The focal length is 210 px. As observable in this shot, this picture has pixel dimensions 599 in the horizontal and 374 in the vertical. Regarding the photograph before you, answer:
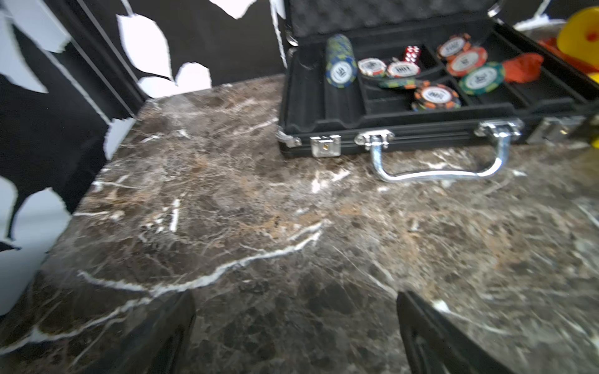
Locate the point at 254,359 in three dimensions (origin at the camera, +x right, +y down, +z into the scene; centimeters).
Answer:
(-2.6, 10.9, 13.7)

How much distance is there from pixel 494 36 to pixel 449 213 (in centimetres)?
27.3

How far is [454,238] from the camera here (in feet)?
0.53

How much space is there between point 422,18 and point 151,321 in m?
0.43

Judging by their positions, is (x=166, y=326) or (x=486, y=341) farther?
(x=486, y=341)

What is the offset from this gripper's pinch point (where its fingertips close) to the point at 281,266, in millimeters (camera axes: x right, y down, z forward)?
(-10, 14, 74)

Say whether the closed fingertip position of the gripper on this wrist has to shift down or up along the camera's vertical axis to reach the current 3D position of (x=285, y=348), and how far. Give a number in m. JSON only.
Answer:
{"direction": "down", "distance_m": 0.052}

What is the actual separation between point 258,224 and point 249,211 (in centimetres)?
1.8

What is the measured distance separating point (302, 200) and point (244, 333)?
0.11 metres

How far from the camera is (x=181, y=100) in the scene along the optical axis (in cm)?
36.5

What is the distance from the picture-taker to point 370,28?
317 mm

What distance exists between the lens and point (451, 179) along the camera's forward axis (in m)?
0.19

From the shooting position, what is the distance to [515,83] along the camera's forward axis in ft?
0.77

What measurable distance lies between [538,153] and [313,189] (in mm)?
212

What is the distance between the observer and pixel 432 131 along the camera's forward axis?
0.20 m

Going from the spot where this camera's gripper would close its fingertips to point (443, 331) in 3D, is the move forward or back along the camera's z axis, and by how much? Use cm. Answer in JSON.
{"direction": "back", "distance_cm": 2.4}

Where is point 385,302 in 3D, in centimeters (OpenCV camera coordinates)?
(6.2, 7.8, 14.4)

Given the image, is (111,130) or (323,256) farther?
(111,130)

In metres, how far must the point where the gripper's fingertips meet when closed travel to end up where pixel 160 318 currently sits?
0.05

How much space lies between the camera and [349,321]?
0.14 meters

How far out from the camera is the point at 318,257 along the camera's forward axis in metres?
0.17

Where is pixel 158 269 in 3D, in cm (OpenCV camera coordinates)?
(-12.0, 7.2, 18.4)

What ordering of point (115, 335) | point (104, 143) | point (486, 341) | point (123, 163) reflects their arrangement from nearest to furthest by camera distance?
point (486, 341), point (115, 335), point (123, 163), point (104, 143)

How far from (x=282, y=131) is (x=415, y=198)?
0.14 m

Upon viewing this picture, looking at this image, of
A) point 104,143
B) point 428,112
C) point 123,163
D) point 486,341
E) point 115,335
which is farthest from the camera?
point 104,143

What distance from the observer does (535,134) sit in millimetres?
185

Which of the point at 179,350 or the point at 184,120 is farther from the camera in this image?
the point at 184,120
